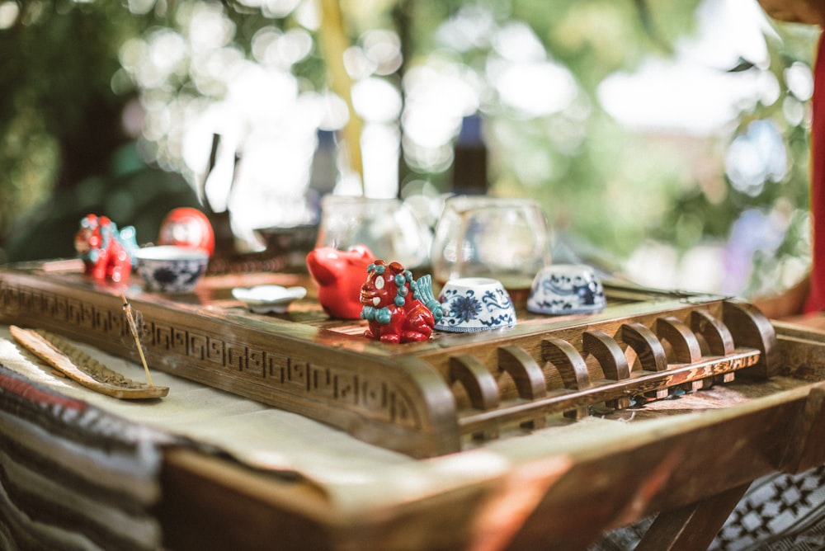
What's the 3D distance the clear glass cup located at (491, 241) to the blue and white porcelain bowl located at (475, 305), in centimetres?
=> Roughly 22.6cm.
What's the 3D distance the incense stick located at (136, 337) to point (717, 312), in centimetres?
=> Roughly 49.2cm.
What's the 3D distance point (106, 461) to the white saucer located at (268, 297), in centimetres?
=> Roughly 26.2cm.
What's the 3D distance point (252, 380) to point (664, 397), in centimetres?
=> Roughly 33.1cm.
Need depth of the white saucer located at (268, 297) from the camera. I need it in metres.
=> Somewhere near 1.049m.
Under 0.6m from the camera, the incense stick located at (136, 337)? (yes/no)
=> No
